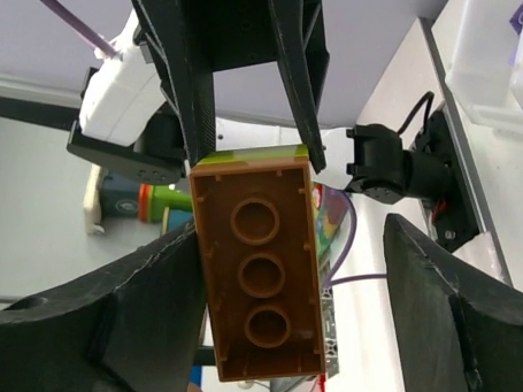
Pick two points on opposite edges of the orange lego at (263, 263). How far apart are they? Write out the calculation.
Actual size ≈ 3.2 cm
Edge pixels: (204, 268), (316, 259)
Size in pixels = √((316 − 204)² + (268 − 259)²) = 112 px
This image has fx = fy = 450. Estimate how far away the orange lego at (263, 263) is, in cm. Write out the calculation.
Distance from the camera = focal length × actual size / size in pixels = 450 × 3.2 / 112 = 12.9 cm
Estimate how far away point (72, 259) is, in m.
2.499
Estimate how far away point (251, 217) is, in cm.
12.9
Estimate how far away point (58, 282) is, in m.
2.428
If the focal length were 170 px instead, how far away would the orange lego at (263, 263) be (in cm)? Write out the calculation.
Distance from the camera = focal length × actual size / size in pixels = 170 × 3.2 / 112 = 4.9 cm
